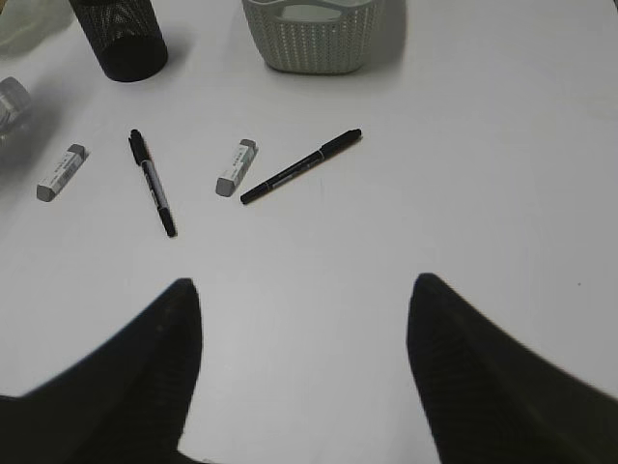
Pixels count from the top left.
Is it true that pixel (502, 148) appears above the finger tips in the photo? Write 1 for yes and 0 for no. 1
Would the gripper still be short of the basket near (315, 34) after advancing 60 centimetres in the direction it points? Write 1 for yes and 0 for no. 0
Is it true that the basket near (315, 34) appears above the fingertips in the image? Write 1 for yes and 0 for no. 1
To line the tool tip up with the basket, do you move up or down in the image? Up
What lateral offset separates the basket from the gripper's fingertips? Right 1.7 centimetres
